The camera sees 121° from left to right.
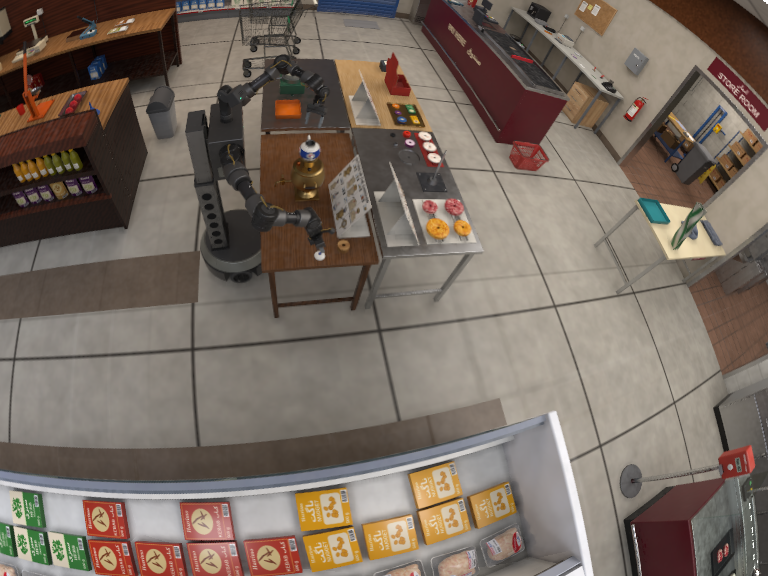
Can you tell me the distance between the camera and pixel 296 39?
171.34 inches

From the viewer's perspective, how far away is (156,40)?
3294 mm

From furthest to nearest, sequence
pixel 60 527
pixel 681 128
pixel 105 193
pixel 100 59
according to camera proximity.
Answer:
1. pixel 681 128
2. pixel 100 59
3. pixel 105 193
4. pixel 60 527

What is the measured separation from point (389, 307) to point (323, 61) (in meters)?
2.37

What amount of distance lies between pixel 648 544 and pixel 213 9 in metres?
8.84

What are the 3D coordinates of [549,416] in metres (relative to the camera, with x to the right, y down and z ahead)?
(0.790, 0.613, 1.534)

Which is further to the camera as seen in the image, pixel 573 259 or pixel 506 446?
pixel 573 259

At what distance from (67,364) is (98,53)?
4.16 meters

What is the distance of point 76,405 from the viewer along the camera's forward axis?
180.0 cm

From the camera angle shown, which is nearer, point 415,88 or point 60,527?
point 60,527

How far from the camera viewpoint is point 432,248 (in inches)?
82.85

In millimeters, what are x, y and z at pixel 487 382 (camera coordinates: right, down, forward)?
(777, 710, 2589)

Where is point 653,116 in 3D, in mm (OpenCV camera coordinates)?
(4029, -2564, 3946)

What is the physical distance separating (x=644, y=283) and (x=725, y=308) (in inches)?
92.89

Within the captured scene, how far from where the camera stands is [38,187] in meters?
1.85

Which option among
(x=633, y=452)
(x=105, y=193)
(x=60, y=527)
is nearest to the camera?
(x=60, y=527)

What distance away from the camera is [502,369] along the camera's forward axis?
266.6 centimetres

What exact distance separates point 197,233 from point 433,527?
8.720 ft

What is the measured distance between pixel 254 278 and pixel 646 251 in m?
4.64

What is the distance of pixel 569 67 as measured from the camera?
531.9cm

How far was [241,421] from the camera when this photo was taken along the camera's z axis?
209.1 cm

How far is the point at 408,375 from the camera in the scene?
249.1 cm

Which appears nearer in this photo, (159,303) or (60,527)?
(60,527)
